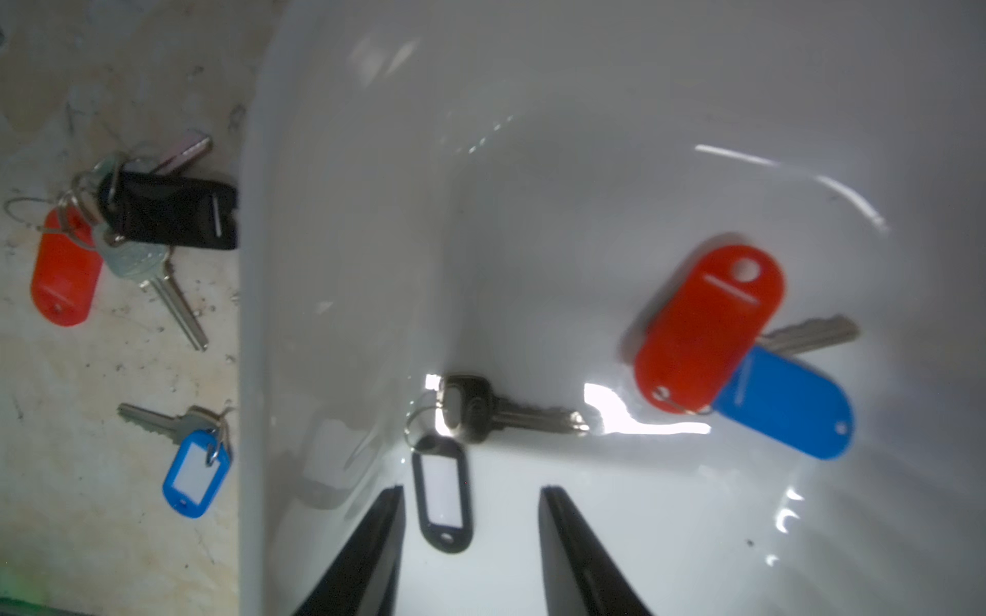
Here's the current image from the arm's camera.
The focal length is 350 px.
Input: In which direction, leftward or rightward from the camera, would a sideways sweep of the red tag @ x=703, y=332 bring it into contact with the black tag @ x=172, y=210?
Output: leftward
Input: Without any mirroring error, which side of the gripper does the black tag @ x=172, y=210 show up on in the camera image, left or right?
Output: left
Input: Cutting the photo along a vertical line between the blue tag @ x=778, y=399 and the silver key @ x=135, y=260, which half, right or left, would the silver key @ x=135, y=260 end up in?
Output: left
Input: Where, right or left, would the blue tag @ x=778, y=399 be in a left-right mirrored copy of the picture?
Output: left
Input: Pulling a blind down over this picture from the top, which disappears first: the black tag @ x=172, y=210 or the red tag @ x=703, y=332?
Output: the black tag
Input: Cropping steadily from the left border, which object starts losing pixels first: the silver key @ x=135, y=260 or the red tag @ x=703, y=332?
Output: the silver key
